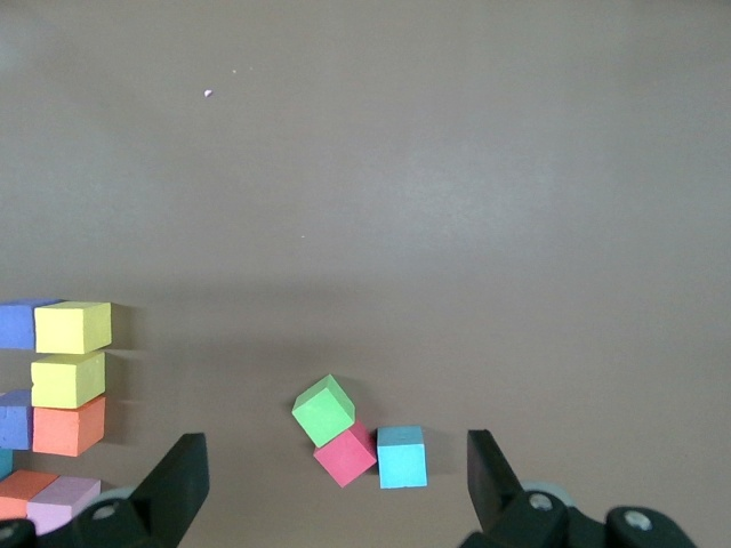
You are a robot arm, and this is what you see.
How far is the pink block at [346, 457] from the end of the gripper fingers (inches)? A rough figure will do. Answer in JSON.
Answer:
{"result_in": 18}
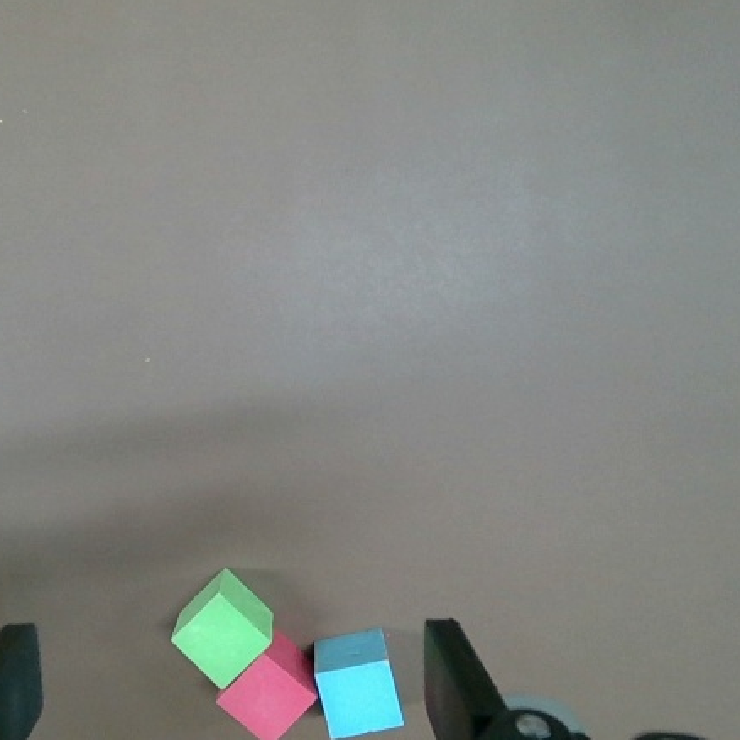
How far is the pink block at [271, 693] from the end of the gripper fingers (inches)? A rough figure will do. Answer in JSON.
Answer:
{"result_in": 16}
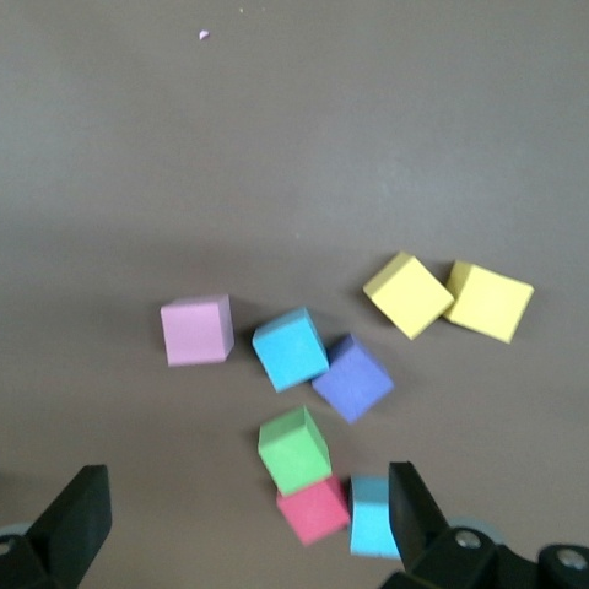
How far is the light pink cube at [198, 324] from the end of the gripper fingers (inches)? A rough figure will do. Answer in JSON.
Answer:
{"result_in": 13}
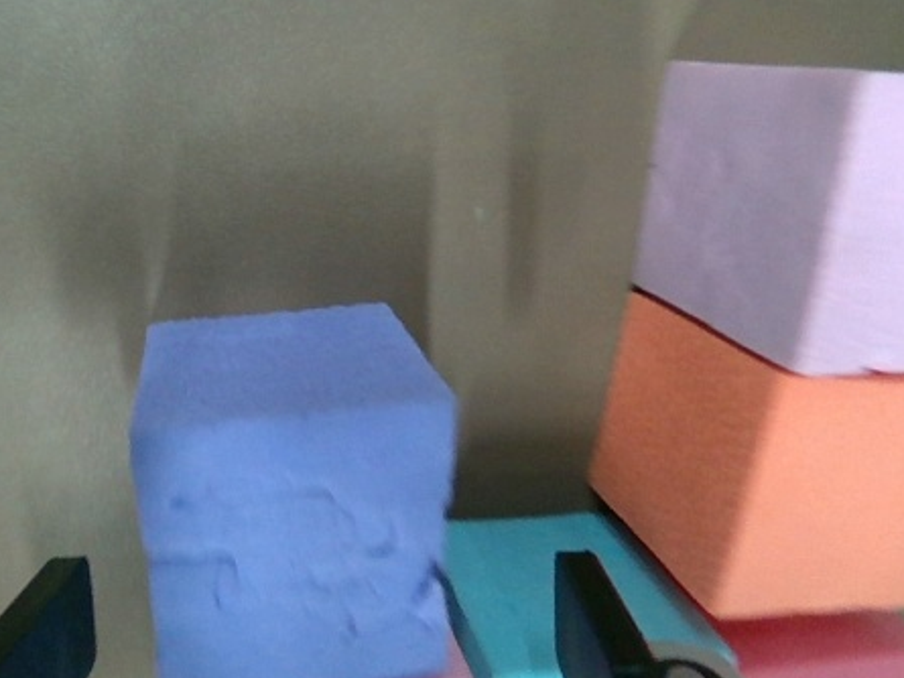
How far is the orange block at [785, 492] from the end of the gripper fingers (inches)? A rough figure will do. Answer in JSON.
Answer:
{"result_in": 4}
